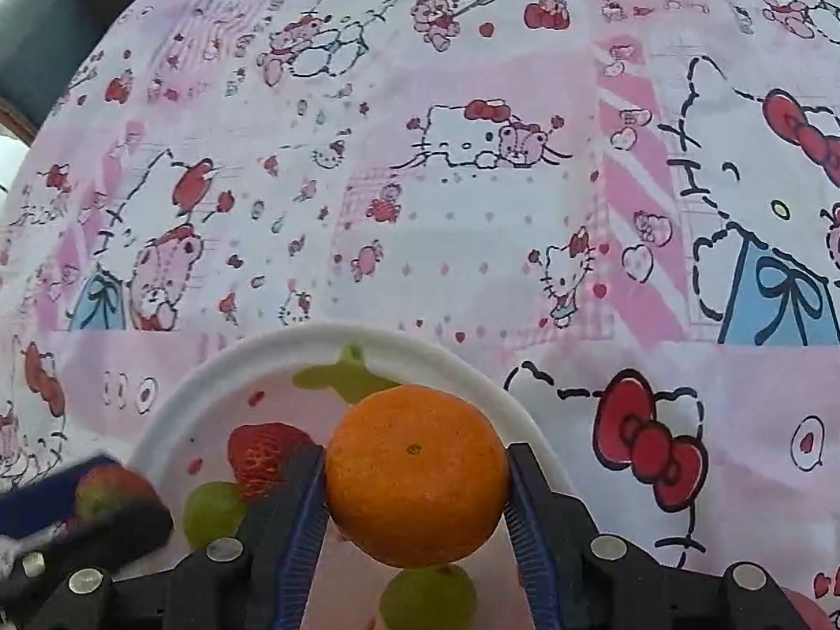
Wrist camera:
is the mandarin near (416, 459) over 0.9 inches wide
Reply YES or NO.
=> YES
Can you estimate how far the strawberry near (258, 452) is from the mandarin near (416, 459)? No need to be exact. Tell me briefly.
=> Roughly 3 inches in a straight line.
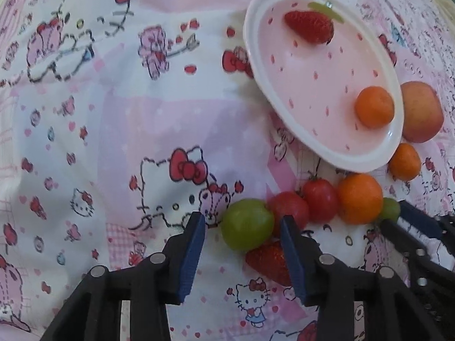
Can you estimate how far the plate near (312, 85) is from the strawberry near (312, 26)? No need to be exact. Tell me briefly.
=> Roughly 2 inches in a straight line.
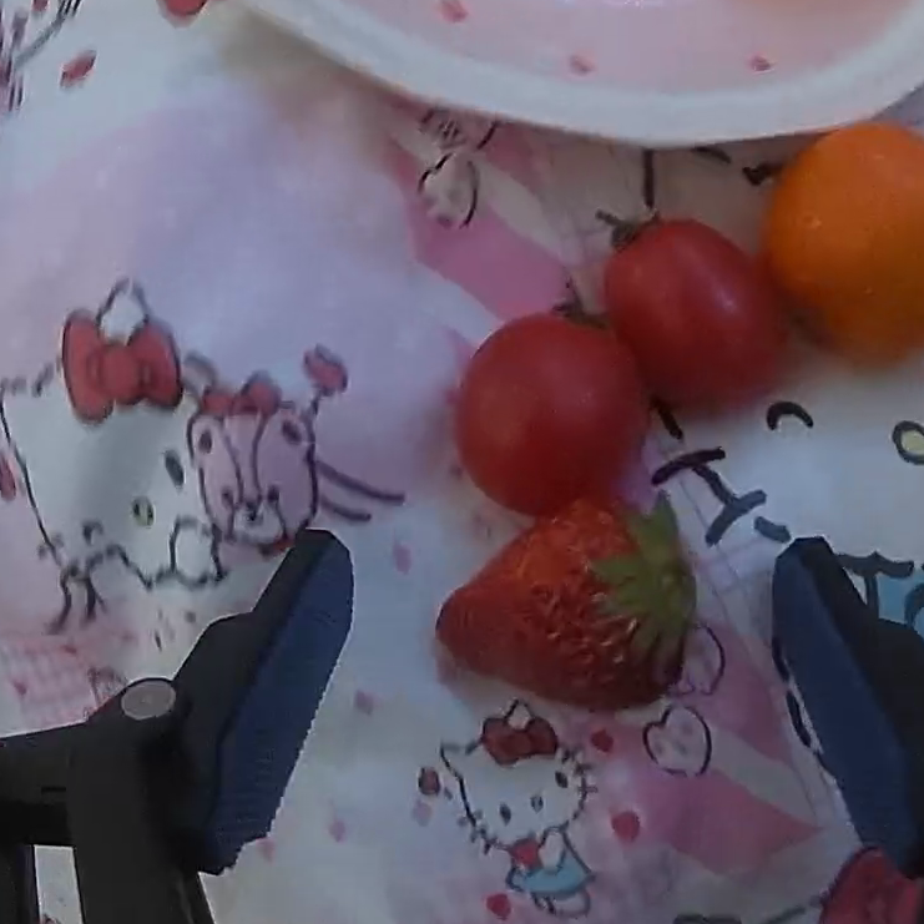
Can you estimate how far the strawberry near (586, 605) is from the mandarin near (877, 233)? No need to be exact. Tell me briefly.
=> Roughly 3 inches in a straight line.
